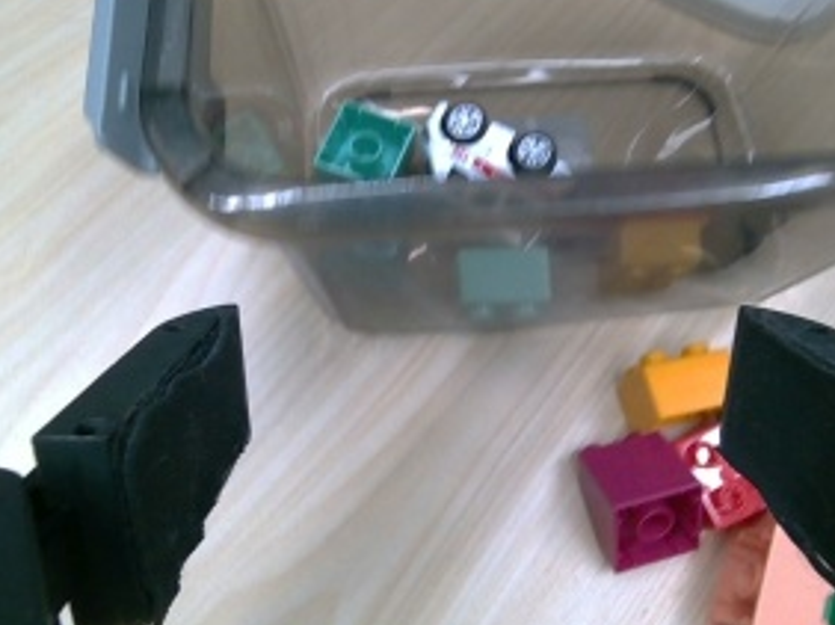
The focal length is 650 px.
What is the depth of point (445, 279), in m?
0.196
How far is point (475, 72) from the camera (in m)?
0.299
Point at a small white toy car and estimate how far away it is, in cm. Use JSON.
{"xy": [478, 149], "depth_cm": 23.2}
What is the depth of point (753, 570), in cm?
21.0
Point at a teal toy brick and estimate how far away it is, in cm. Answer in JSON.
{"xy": [368, 143], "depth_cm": 26.1}
